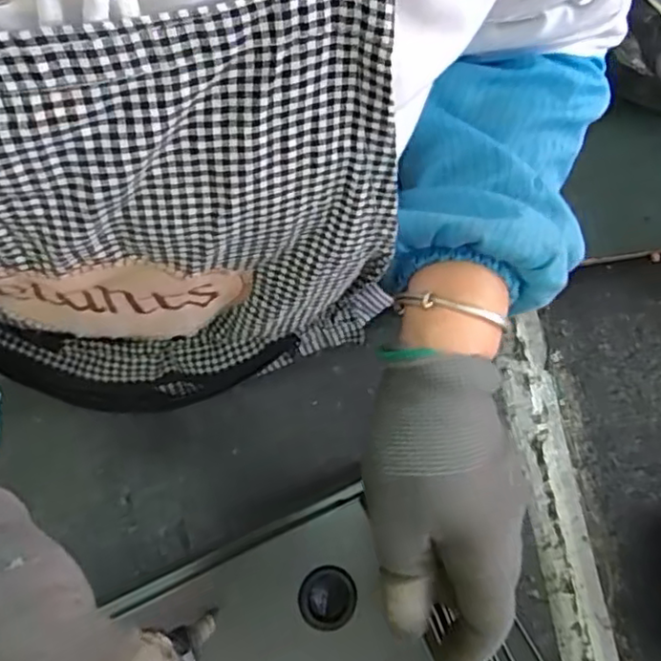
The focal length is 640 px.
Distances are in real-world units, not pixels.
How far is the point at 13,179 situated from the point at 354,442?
0.33m

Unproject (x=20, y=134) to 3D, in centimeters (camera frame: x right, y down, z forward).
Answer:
(-7.7, -5.1, 16.5)

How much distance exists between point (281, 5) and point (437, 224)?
0.14 meters

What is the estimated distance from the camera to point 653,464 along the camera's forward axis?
44.4 centimetres

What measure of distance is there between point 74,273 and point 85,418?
0.874 feet

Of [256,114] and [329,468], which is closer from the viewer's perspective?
[256,114]

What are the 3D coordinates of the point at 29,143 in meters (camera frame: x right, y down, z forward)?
(-0.077, -0.049, 0.168)

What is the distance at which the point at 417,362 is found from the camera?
0.935ft

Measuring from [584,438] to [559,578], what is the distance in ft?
0.31

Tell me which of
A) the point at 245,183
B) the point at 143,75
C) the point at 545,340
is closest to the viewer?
the point at 143,75

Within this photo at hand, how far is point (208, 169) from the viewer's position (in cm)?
19.2

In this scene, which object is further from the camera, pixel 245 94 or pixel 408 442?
pixel 408 442

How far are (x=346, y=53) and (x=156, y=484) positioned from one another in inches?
14.53

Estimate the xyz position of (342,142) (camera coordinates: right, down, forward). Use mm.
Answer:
(4, -59, 193)

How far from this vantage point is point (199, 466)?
0.47 metres

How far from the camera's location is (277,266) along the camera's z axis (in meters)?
0.26

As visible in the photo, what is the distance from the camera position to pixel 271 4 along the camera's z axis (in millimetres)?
156

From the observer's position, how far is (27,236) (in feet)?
0.68

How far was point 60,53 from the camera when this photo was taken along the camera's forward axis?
15.3 cm

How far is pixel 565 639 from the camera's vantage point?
0.44 meters

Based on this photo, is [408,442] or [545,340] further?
[545,340]

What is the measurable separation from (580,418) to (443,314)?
0.711 ft

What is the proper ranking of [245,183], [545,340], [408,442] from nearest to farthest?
[245,183] → [408,442] → [545,340]
